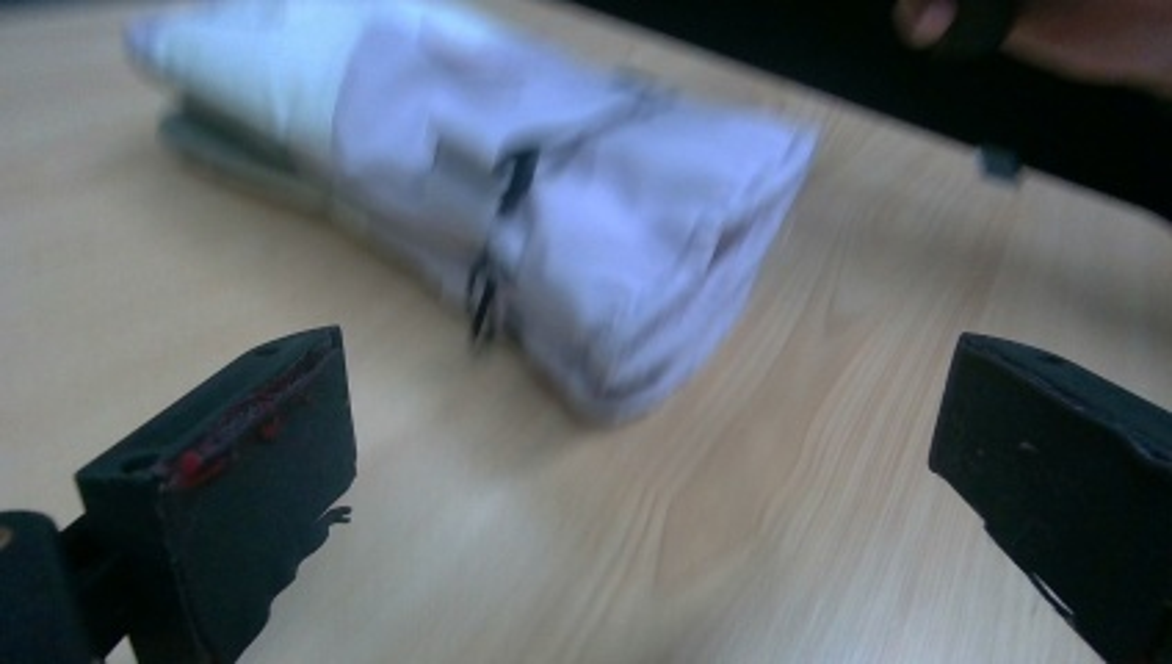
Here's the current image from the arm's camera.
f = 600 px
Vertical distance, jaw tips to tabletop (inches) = 2.6
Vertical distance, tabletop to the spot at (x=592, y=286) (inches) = 1.6
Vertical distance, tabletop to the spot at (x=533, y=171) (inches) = 2.0
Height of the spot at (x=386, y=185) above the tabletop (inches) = 1.2
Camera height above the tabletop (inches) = 5.7
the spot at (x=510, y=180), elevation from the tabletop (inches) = 1.9
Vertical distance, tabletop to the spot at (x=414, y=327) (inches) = 0.0
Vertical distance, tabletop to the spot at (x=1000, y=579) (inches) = 0.0
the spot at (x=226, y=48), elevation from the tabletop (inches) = 2.0
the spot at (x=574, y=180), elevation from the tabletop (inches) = 1.9
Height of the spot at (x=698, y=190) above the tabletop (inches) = 2.1
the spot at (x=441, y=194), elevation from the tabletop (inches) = 1.5
